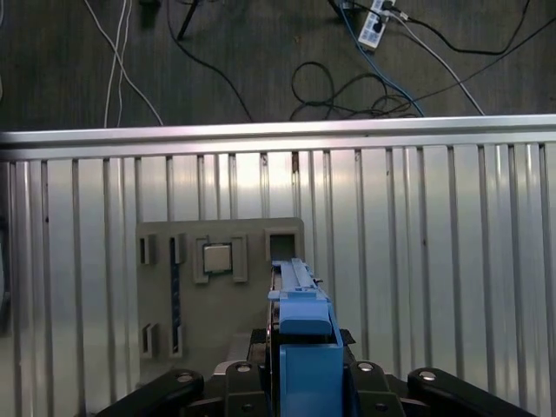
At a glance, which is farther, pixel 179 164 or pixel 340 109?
pixel 340 109

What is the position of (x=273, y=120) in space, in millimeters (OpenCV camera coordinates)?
(-10, -343, 1286)

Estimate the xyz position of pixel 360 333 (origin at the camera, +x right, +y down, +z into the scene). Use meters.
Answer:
(0.107, 0.153, 0.435)

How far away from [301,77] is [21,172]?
1055 mm

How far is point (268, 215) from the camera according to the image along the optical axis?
0.439 m

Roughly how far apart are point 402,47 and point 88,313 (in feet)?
4.443

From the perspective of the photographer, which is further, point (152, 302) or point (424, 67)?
point (424, 67)

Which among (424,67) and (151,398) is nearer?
(151,398)

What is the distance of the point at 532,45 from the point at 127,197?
5.254 ft

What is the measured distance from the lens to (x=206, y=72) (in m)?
1.287

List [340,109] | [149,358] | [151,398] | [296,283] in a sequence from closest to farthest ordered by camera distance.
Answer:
[151,398], [296,283], [149,358], [340,109]

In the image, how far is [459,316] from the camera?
437 millimetres

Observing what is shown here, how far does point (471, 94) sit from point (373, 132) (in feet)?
3.683

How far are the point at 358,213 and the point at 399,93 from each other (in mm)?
1028

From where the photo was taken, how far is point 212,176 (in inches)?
17.27

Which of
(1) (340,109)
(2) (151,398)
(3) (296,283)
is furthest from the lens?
(1) (340,109)

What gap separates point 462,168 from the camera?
44.1 cm

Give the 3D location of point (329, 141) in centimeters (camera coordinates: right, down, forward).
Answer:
(6.8, -9.1, 44.0)

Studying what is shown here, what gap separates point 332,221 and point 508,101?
1277 millimetres

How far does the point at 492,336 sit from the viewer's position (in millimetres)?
436

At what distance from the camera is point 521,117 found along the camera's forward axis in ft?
1.442

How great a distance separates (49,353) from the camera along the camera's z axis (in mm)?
431

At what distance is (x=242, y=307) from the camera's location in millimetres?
424
